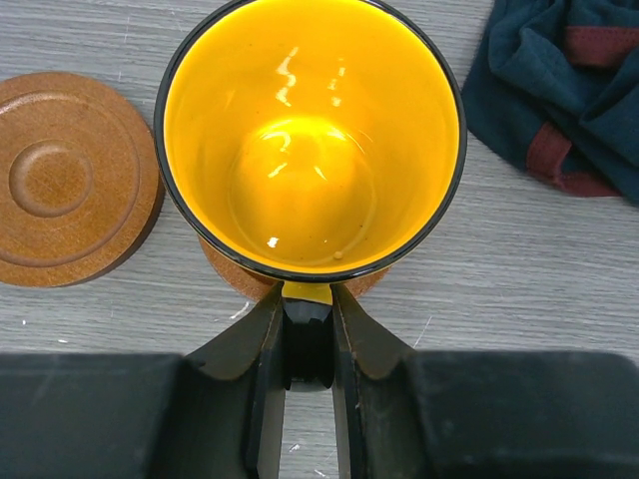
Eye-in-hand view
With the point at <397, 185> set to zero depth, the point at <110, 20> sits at 81 mm.
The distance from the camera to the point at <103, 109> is 199 mm.
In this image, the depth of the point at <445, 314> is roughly 204 mm.
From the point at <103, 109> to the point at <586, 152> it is 244 mm.
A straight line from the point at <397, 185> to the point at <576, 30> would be 136 mm long.
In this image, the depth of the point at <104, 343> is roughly 194 mm.
